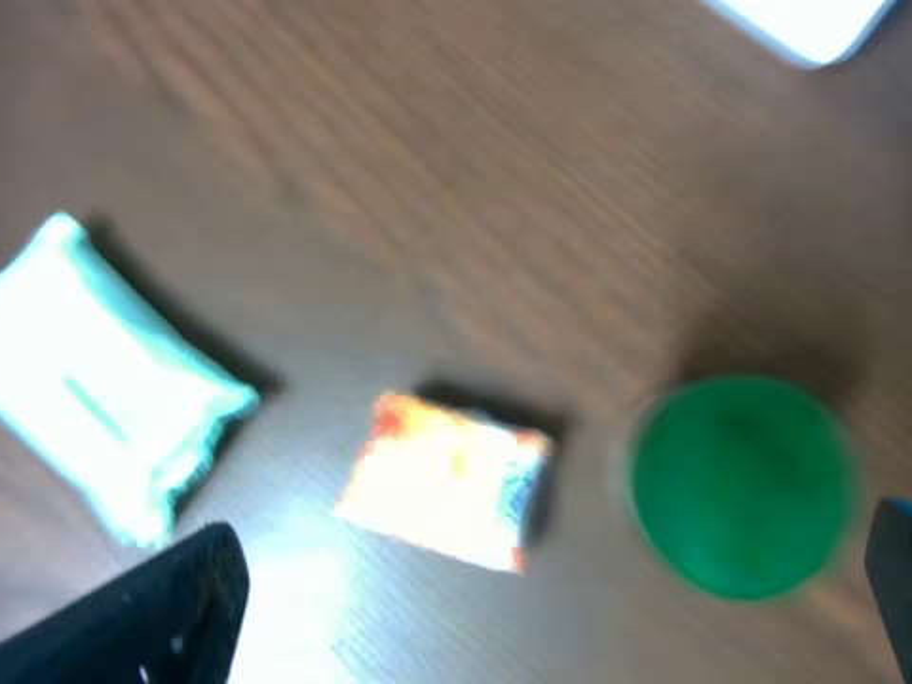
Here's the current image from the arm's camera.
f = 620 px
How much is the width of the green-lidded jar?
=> Approximately 67 millimeters
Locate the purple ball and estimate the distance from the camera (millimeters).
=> No purple ball visible
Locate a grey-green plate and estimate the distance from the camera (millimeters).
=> Not in frame
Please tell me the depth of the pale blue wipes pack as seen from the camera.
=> Approximately 256 millimeters
